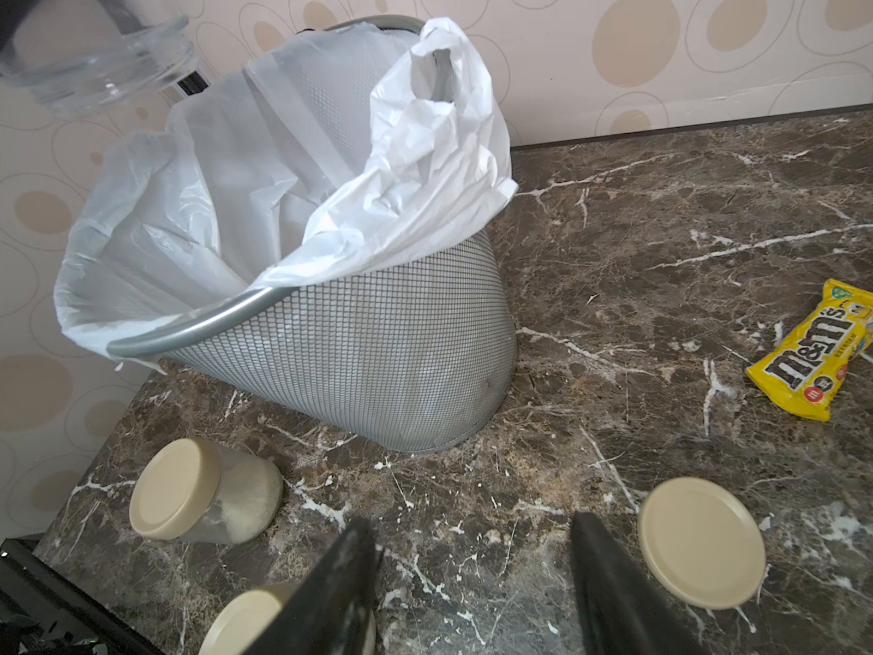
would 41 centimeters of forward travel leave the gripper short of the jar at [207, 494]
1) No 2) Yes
1
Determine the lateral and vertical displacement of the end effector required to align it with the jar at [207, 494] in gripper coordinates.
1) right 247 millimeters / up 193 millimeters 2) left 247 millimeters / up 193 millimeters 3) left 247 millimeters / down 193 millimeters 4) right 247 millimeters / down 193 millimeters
3
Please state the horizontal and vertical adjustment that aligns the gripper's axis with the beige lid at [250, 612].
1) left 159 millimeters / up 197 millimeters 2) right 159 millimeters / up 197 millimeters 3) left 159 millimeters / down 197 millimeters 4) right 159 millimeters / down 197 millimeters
3
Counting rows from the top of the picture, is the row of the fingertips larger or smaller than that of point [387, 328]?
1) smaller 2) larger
2
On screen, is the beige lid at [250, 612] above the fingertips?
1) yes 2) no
2
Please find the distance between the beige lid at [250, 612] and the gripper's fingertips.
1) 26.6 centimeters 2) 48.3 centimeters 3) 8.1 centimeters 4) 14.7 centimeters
1
